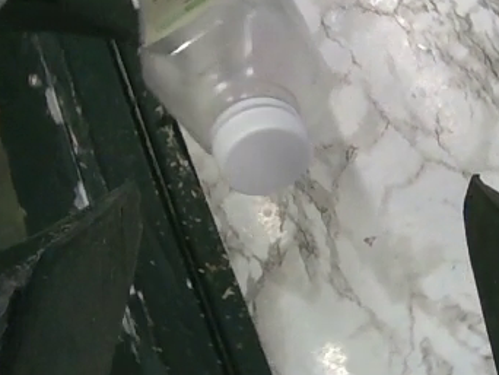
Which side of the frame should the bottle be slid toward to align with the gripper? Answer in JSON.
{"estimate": "right"}
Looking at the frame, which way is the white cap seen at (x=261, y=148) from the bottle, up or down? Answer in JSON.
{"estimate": "down"}
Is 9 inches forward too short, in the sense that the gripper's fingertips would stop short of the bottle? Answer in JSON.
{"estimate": false}
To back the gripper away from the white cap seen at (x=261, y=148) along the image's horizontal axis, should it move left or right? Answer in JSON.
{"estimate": "right"}
